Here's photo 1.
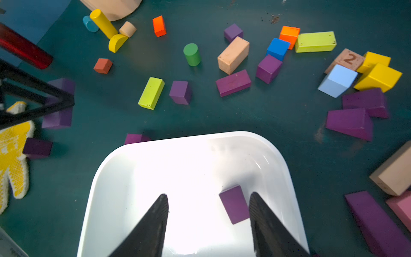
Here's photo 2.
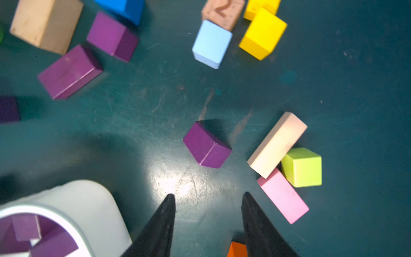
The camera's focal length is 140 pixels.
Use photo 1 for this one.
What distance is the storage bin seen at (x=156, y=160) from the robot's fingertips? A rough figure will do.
The storage bin seen at (x=156, y=160) sits 17 centimetres from the gripper's fingertips.
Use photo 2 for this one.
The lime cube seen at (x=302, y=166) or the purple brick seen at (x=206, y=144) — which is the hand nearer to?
The fingertips lie closer to one of the lime cube seen at (x=302, y=166) and the purple brick seen at (x=206, y=144): the purple brick.
